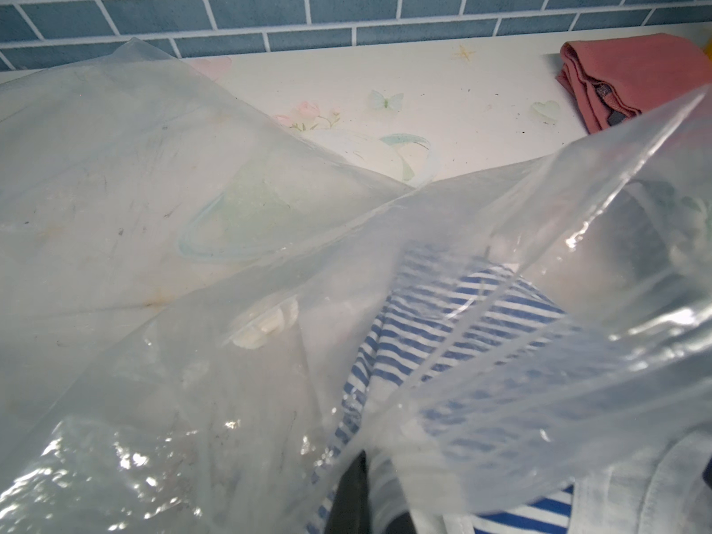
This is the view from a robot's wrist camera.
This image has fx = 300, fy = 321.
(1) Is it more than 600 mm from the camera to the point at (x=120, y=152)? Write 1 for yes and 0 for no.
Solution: 0
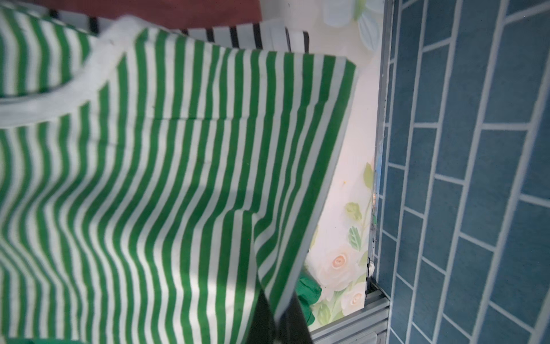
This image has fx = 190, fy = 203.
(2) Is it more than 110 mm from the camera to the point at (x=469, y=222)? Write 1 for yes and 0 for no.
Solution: 1
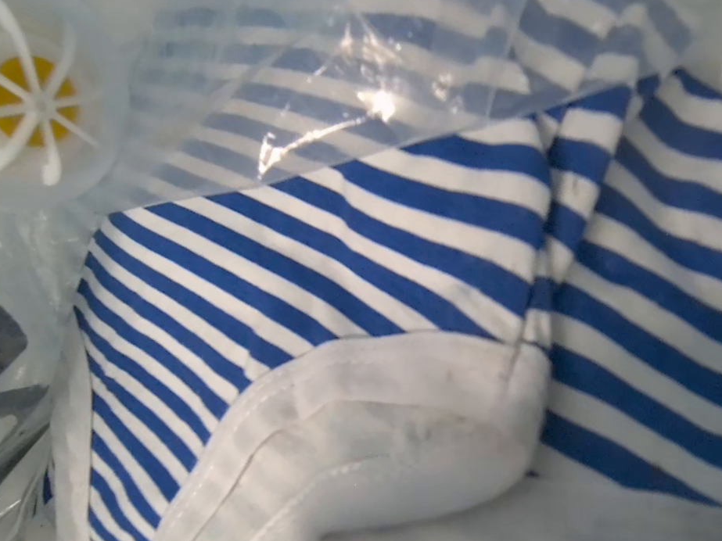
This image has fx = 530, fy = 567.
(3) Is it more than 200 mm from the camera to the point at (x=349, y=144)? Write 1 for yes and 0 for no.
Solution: 0
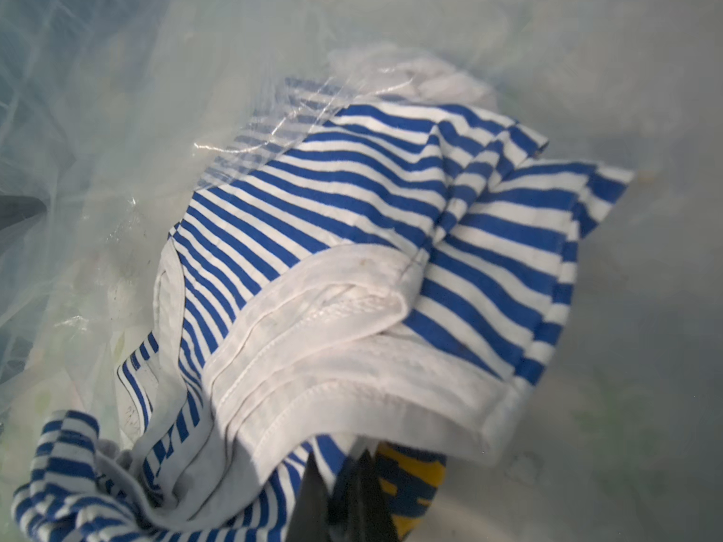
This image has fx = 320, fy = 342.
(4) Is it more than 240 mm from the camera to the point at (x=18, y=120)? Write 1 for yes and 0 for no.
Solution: 1
